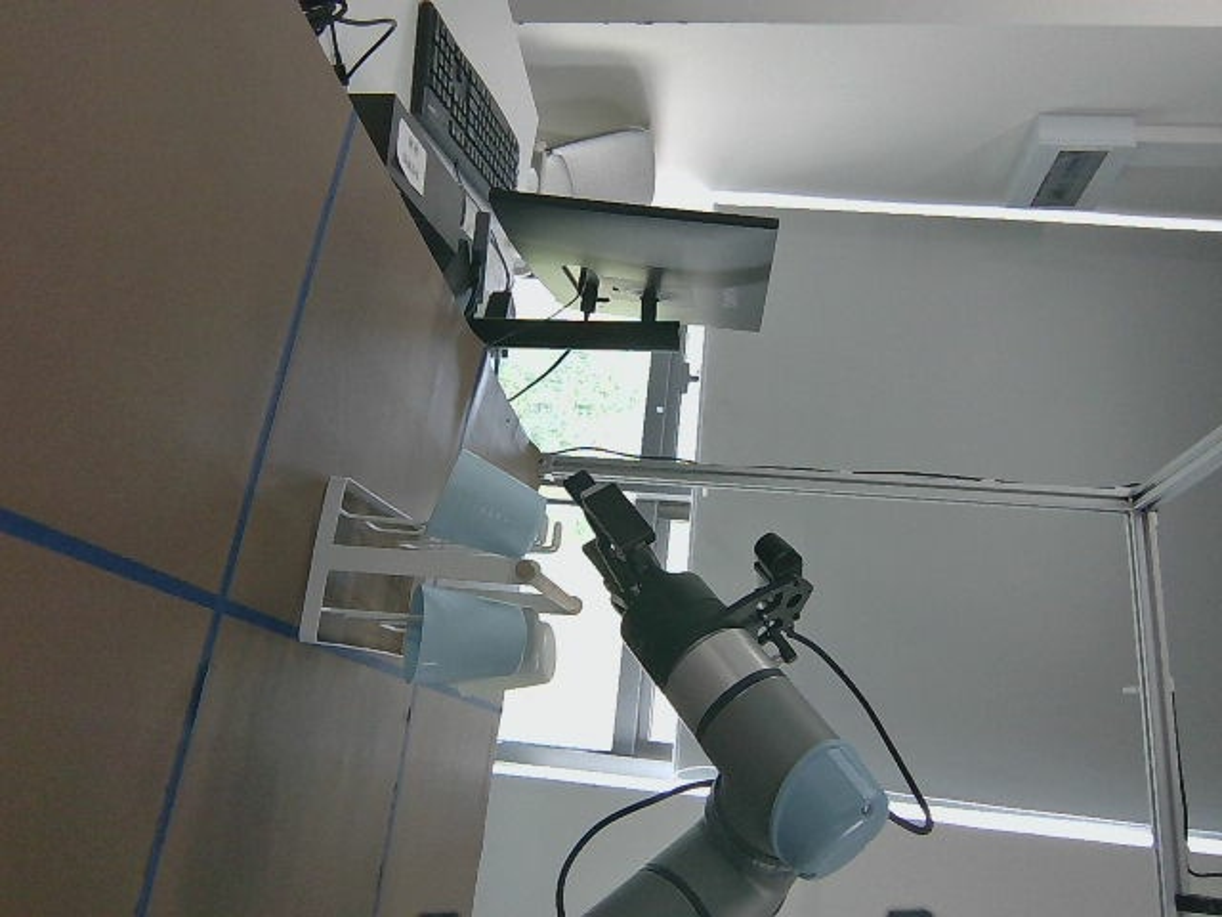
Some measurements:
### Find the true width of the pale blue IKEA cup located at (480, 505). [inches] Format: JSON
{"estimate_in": 3.4}

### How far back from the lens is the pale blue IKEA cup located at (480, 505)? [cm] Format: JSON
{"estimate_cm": 70.0}

